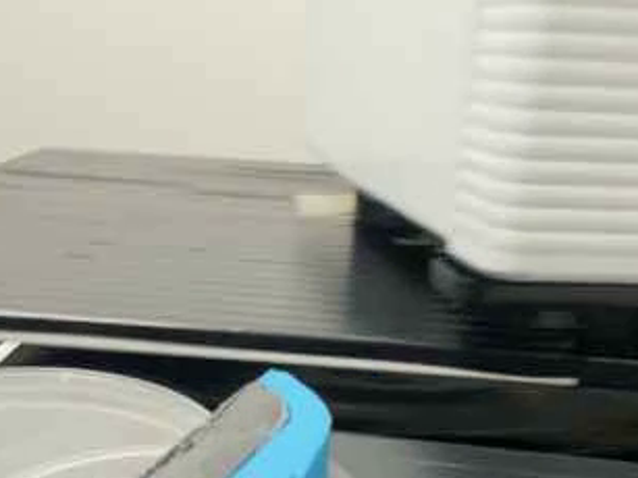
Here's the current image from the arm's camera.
Operator: Find how much deeper pixel 3,131 is than pixel 582,304 in this image. Answer in inches. No need to be exact. Digits only.
Robot: 27
Operator: Measure how much further back pixel 231,19 is relative to pixel 468,252. Answer in inches. No need to be exact. Digits only.
Robot: 26
Operator: Next: pixel 524,366 or pixel 591,215, which is closer to the camera?
Robot: pixel 591,215
Operator: Need depth of pixel 560,391 from the camera. Answer in inches. No need to be exact. Digits only.
Robot: 15
Operator: How far apart, point to point, are pixel 524,366 and pixel 591,215? Answer in inches. No need to be exact. Digits only.
Robot: 4
